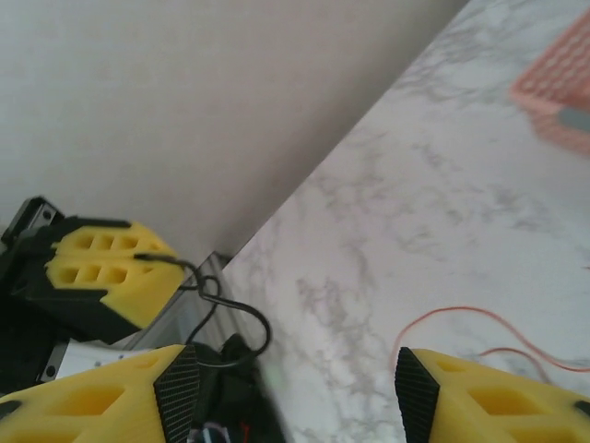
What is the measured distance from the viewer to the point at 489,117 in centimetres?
47.0

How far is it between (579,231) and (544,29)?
309 mm

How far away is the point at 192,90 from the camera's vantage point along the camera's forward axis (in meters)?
0.559

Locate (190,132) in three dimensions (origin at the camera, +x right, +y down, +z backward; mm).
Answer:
(-170, -149, -590)

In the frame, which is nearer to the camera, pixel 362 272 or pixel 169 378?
pixel 169 378

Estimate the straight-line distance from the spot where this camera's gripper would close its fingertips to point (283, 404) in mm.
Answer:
407

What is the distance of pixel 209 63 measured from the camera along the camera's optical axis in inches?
21.69

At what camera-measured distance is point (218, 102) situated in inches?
23.04

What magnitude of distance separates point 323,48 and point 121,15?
31.1 centimetres

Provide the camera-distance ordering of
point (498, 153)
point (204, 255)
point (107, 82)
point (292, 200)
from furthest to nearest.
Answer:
point (204, 255), point (292, 200), point (107, 82), point (498, 153)

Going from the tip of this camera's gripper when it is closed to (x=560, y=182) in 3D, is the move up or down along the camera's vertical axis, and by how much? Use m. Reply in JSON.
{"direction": "up", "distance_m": 0.079}

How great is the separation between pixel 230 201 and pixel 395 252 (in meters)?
0.344

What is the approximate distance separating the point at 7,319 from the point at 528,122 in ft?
1.696

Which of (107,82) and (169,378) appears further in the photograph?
(107,82)

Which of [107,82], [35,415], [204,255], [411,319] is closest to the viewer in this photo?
[35,415]

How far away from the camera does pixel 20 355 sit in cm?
18.1

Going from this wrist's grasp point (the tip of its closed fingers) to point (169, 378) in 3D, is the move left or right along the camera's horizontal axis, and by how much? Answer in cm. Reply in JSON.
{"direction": "left", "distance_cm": 2.7}

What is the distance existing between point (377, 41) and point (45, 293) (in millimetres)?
655

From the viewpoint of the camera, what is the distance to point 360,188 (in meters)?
0.556

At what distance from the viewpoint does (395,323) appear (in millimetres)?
412

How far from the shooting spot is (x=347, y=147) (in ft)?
2.060

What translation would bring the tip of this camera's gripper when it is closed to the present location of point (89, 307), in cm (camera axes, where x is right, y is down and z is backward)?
(-10.1, 0.6, -8.5)

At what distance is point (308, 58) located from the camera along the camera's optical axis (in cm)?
61.3

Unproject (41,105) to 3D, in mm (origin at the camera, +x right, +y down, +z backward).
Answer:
(-340, -159, -482)

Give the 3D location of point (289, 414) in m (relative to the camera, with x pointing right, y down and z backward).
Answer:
(-0.006, 0.231, -0.439)

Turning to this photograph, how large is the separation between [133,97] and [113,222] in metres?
0.394

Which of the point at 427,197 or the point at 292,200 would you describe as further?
the point at 292,200
